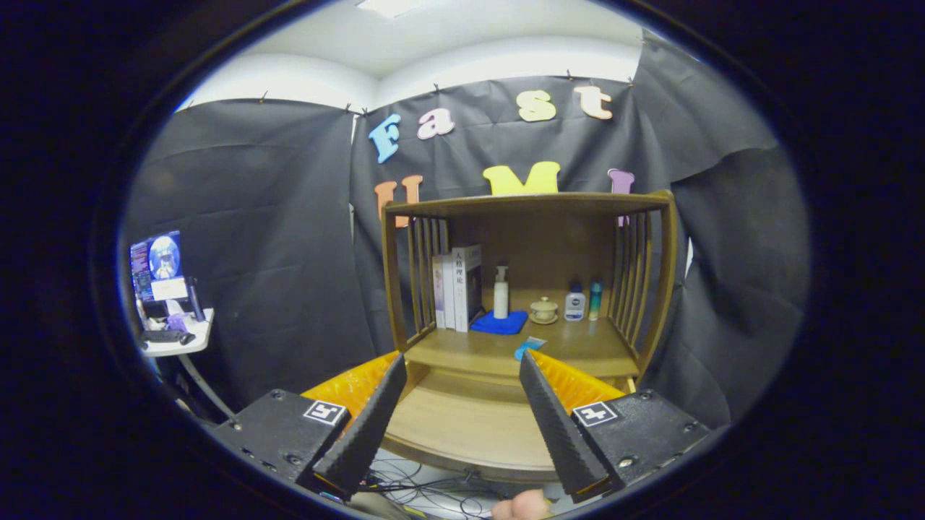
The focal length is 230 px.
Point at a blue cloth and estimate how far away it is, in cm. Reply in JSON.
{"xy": [493, 326], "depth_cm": 64.4}
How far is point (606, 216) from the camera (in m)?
0.589
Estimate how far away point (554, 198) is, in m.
0.357
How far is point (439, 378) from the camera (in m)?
0.568
